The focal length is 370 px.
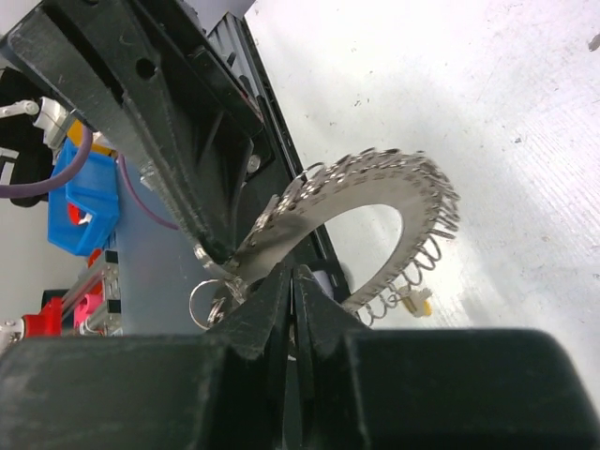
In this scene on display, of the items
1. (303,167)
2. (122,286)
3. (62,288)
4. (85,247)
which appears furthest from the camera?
(62,288)

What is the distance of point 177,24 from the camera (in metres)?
0.17

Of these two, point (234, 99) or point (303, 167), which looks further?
point (303, 167)

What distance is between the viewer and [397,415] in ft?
0.10

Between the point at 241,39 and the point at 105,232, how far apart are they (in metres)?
0.54

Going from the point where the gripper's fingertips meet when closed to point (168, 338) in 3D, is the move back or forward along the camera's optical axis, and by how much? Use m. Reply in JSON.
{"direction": "back", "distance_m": 0.116}

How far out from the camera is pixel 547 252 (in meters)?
0.30

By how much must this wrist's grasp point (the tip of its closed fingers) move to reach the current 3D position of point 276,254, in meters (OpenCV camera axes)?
(-0.006, -0.006, 0.008)

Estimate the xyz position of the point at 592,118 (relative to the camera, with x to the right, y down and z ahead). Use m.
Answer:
(0.245, -0.087, 0.303)

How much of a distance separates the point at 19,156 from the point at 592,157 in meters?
2.14

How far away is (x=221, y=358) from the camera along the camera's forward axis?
0.04m

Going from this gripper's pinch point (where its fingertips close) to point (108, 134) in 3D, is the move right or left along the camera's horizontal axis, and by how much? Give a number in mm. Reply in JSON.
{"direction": "left", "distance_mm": 75}

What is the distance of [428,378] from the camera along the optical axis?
3.1cm

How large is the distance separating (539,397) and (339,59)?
0.54m

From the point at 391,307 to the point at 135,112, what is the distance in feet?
1.03

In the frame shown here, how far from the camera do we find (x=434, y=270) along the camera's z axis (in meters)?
0.36

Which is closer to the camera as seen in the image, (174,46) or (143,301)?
(174,46)

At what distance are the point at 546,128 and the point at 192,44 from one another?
307 millimetres

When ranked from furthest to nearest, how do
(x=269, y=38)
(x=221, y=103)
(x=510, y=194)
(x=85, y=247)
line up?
1. (x=85, y=247)
2. (x=269, y=38)
3. (x=510, y=194)
4. (x=221, y=103)

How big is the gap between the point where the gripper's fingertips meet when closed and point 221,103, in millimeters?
93

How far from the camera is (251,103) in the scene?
19.6 cm

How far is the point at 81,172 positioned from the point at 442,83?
800 millimetres

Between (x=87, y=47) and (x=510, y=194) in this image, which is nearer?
(x=87, y=47)

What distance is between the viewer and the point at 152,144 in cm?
14.8

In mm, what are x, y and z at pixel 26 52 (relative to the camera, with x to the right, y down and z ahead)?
(-108, -68, 146)

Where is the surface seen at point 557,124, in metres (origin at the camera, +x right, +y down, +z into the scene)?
(0.226, -0.087, 0.319)

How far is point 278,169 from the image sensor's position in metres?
0.54
